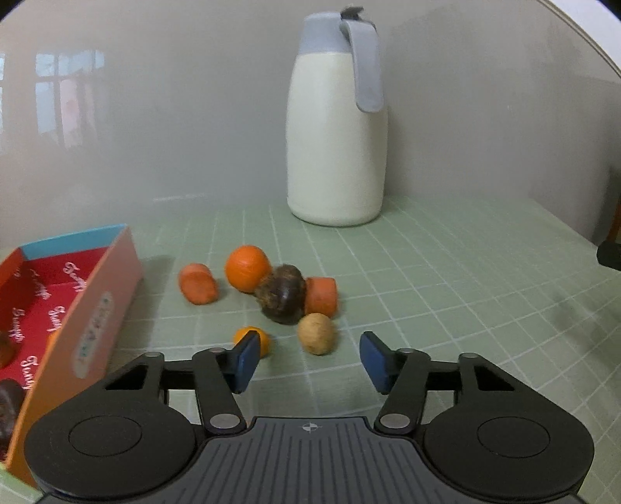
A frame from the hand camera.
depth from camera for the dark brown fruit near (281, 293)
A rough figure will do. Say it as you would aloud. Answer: nineteen centimetres
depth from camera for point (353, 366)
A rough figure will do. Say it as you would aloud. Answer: eighteen centimetres
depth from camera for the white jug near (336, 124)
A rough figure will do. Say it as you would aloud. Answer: twenty-eight centimetres
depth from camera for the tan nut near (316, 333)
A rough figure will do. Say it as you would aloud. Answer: seventeen centimetres
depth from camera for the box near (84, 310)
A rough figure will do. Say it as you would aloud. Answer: fourteen centimetres
